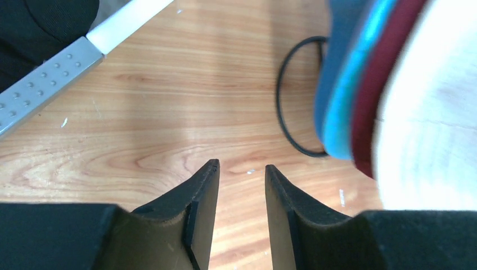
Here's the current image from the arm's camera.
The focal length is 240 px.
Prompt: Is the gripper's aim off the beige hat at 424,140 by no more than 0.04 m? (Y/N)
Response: N.

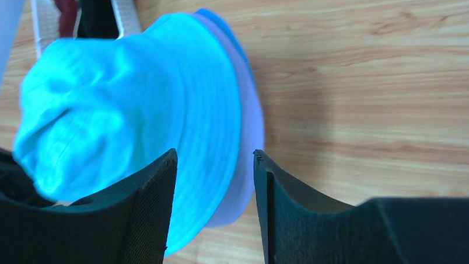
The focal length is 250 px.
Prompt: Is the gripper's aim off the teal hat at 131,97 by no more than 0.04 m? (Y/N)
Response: N.

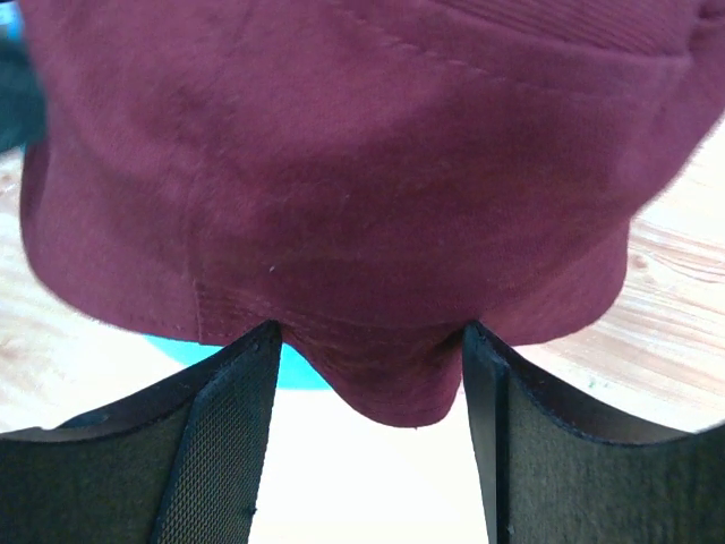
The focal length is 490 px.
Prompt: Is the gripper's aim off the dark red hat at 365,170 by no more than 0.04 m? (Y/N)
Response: N.

